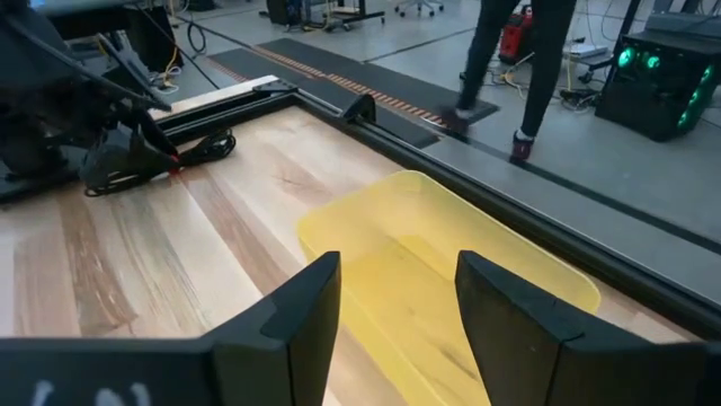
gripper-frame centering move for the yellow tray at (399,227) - 2 centimetres to the right / 9 centimetres down
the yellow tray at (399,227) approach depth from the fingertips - 23 centimetres
